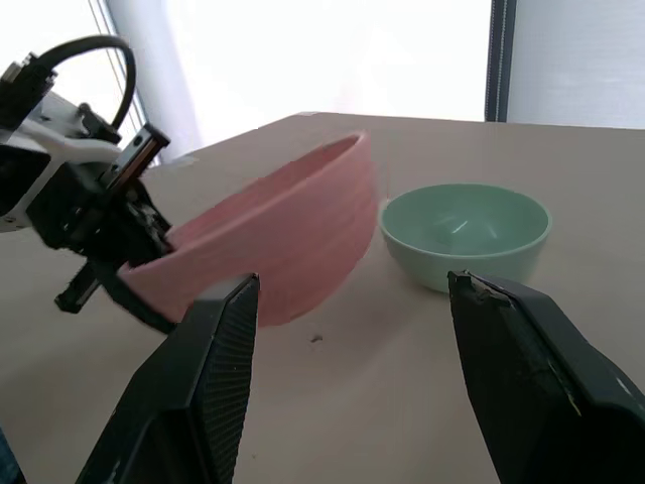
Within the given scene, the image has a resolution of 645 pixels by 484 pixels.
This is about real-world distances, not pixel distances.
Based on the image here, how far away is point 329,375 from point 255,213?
0.145 m

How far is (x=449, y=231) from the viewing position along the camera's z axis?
35.5 cm

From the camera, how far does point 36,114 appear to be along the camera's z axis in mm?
196

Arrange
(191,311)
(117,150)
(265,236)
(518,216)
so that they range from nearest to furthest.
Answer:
(191,311) → (265,236) → (117,150) → (518,216)

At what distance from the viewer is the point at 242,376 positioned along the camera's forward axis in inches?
3.23

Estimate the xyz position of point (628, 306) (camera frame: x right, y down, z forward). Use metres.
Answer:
(0.218, 0.045, 0.275)

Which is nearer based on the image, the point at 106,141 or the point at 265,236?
the point at 265,236

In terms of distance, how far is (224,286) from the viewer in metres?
0.086

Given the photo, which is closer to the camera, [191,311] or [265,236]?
[191,311]

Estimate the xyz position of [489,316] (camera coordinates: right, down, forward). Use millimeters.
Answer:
(34, 15, 77)

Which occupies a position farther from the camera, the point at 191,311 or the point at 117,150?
the point at 117,150

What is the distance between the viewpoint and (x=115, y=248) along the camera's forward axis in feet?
0.660

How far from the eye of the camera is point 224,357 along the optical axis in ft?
0.233

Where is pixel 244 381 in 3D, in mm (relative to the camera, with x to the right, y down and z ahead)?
(-15, 30, 84)

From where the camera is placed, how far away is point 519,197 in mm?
323

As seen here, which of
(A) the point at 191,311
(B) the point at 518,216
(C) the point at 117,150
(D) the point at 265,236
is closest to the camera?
(A) the point at 191,311

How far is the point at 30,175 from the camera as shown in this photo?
18.3 centimetres

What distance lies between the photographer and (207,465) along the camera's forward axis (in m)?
0.063

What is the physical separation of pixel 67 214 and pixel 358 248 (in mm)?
143

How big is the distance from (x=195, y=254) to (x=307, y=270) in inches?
1.89

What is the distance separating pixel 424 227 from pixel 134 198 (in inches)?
9.52

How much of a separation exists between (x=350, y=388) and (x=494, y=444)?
18.0 centimetres

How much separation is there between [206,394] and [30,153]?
177 mm
